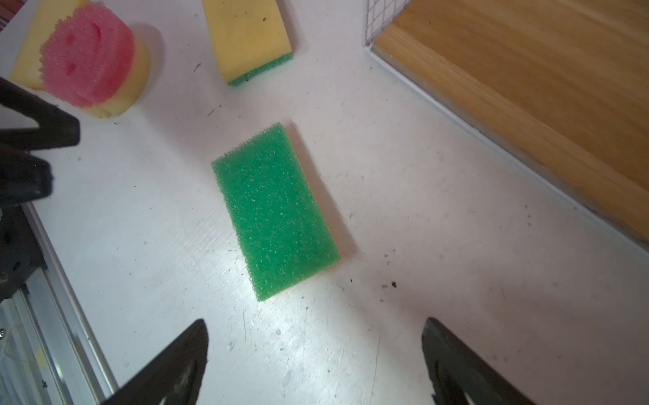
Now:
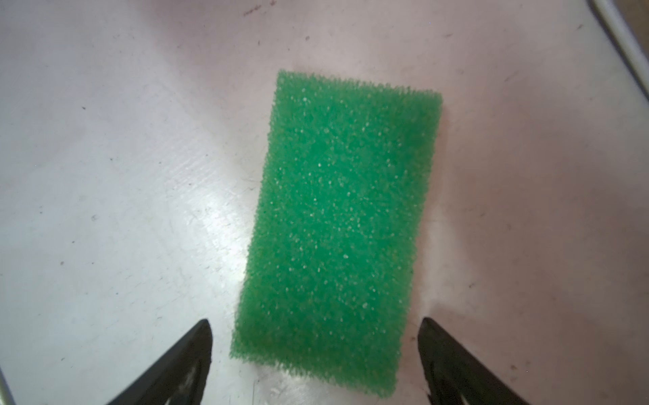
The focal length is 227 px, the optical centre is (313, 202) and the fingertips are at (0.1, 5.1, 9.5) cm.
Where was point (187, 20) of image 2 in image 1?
[180, 127]
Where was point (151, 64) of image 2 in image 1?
[165, 154]
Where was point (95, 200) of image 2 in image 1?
[144, 232]
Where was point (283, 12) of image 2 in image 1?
[226, 108]
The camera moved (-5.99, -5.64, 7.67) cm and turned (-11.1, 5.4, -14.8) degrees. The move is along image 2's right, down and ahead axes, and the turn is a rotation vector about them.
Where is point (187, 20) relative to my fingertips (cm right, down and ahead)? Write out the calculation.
In image 1: (180, 127)
Lens distortion: small
With the camera's turn undone = (180, 127) rotated by (11.1, -5.4, 14.8) degrees = (167, 26)
Parallax in x = 167 - 187 = -20 px
Pixels from centre = 167 - 313 = -146 px
Depth = (focal length * move right - pixels from centre * move ahead) / parallax = (227 * (-5.99) - (-146) * 7.67) / (-20) = (-1359.73 - (-1119.82)) / (-20) = -239.91 / (-20) = 12.0 cm
Right of the camera ~ -6.7 cm
Down from the camera ~ -9.0 cm
From the fingertips = (right, down, depth) - fingertips = (-6.7, -9.0, 12.0) - (0.1, 5.1, 9.5) = (-6.8, -14.1, 2.5) cm
Between the fingers? no
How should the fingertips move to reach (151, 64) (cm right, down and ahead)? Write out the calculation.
In image 1: (165, 154)
Lens distortion: small, but non-square pixels can throw off triangulation
Depth by eye ~ 12.2 cm
Right of the camera ~ -8.7 cm
Down from the camera ~ -6.9 cm
From the fingertips = (right, down, depth) - fingertips = (-8.7, -6.9, 12.2) - (0.1, 5.1, 9.5) = (-8.8, -12.0, 2.7) cm
Between the fingers? no
